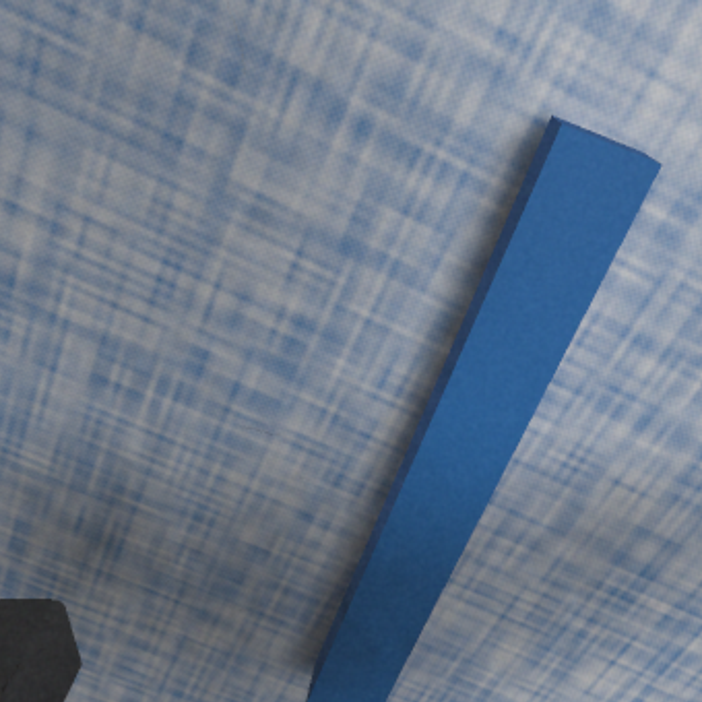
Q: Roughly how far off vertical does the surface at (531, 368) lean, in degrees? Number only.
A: 90
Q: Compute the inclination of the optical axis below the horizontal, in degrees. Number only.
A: 65
